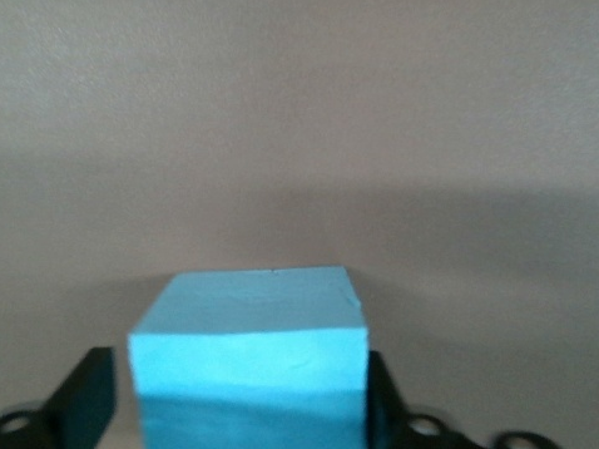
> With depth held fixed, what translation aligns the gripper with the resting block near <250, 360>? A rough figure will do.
Right by 5 millimetres / up by 19 millimetres
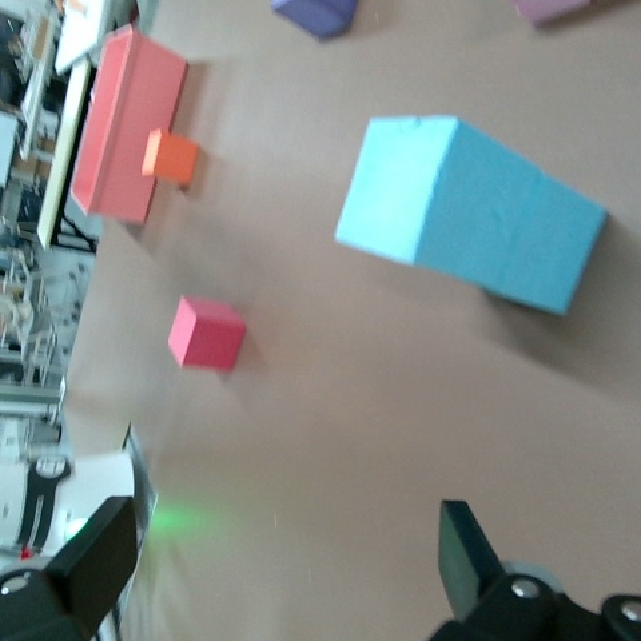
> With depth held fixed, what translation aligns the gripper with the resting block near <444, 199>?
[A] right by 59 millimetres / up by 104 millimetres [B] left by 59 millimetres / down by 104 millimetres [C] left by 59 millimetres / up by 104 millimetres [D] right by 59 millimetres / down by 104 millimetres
A
